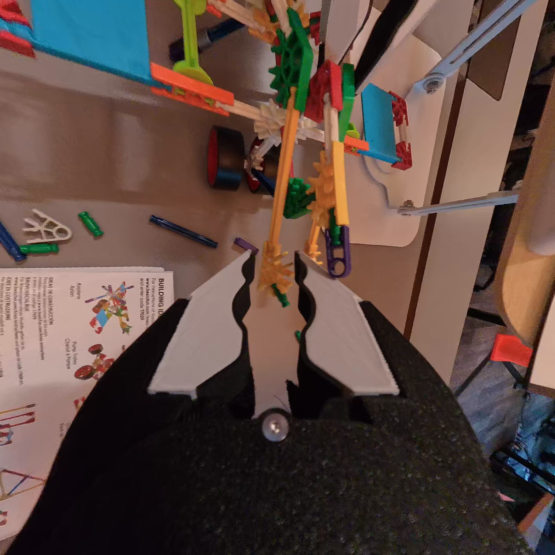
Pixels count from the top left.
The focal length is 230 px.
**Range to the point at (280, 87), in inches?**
Approx. 4.8 in

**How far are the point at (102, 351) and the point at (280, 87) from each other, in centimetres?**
Approx. 21.2 cm

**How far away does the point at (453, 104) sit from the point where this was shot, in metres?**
Approx. 0.310 m

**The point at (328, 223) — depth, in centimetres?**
Approx. 11.0 cm

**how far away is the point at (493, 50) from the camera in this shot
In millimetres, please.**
Approx. 323 mm

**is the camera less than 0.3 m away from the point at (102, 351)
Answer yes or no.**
Yes

